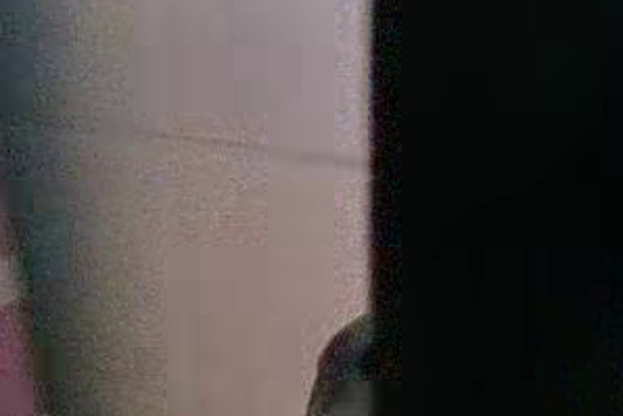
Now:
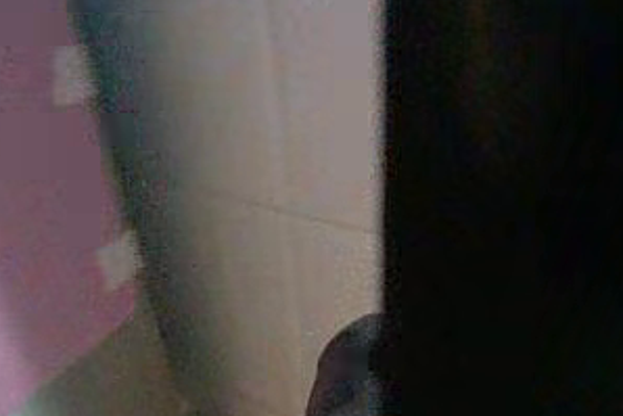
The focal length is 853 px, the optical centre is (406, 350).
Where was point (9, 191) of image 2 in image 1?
out of view
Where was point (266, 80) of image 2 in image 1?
[172, 289]
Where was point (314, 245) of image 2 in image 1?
out of view
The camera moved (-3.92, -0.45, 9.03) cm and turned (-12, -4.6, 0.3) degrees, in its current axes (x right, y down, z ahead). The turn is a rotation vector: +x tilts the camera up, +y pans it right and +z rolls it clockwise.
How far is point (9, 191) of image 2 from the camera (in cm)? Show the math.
Match in image 1: out of view, so can't triangulate
Estimated depth ≈ 53.3 cm
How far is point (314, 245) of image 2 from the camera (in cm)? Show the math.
Match in image 1: out of view, so can't triangulate
Estimated depth ≈ 70.0 cm
